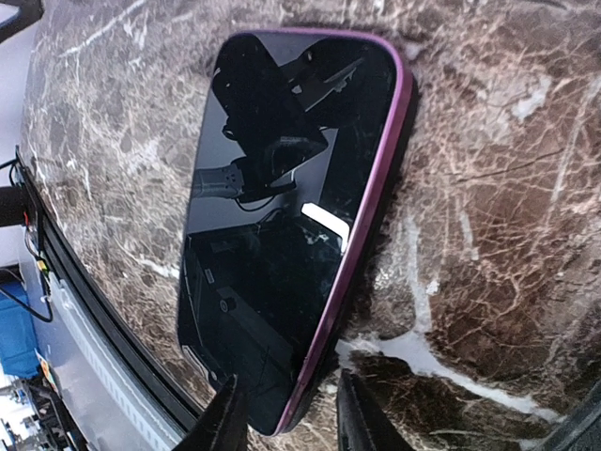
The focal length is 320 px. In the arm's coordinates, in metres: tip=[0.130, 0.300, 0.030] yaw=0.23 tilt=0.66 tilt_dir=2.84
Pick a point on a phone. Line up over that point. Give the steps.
Phone: pixel (307, 122)
Going straight down, the gripper lands at: (305, 379)
Offset right in the image ~ 0.002 m
Offset up in the image ~ 0.081 m
Image right, in the arm's axes = (cos(yaw), sin(yaw)) = (cos(0.23), sin(0.23)) = (0.974, 0.228)
Image up, in the arm's axes = (-sin(yaw), cos(yaw)) = (-0.228, 0.974)
Move = offset right * image right + offset up * image up = 0.002 * (0.974, 0.228) + 0.081 * (-0.228, 0.974) = (-0.017, 0.079) m
Goal = tip + move = (0.130, 0.300) + (-0.017, 0.079) = (0.113, 0.379) m
Distance to move = sqrt((-0.017)**2 + 0.079**2) = 0.081 m
Lined up before moving (within 0.02 m)? 0.081 >= 0.02, so no
